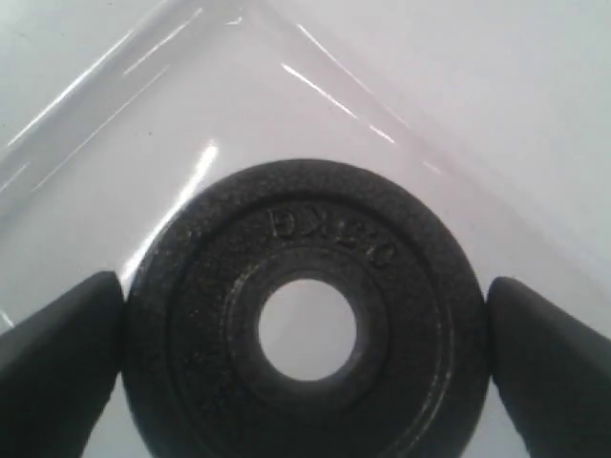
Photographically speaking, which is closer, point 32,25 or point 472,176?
point 472,176

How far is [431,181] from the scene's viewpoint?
194 millimetres

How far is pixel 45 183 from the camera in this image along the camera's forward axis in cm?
21.6

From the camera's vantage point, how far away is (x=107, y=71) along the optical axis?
22.6cm

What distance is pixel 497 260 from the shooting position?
0.599 feet

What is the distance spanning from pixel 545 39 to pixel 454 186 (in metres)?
0.078

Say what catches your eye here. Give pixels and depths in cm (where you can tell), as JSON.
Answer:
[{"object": "black plate", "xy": [192, 316]}, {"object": "white tray", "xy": [144, 125], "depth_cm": 21.7}]

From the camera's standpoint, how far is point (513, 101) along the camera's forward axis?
19.9 cm

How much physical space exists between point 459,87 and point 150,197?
14.3cm

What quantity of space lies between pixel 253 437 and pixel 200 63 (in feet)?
0.587

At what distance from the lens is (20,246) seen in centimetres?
21.1

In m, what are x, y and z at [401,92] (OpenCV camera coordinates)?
(0.042, -0.051, 0.206)

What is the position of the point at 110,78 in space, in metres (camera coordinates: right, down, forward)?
(-0.092, -0.062, 0.225)

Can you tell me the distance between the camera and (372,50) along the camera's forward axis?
21.3cm

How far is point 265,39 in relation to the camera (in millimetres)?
220

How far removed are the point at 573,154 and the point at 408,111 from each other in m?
0.067
